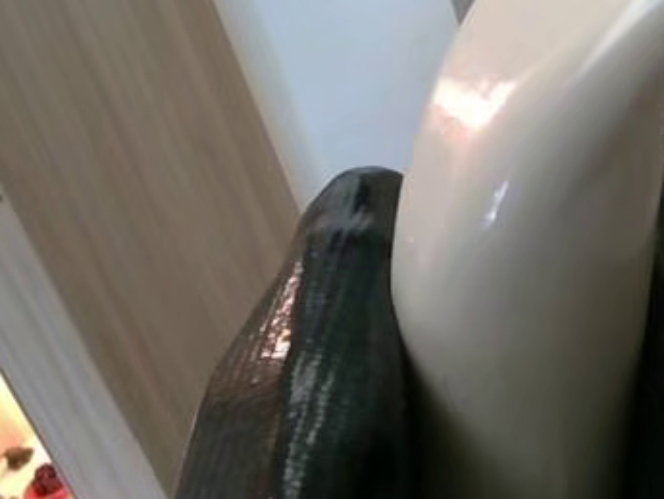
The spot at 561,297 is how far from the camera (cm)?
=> I'd estimate 5.6 cm.
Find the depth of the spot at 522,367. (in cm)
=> It's roughly 6.1 cm from the lens.
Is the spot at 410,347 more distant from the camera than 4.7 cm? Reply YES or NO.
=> YES
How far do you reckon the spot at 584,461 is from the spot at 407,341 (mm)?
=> approx 17 mm
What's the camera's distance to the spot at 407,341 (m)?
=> 0.067 m.
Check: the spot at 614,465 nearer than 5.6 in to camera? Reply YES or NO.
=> YES
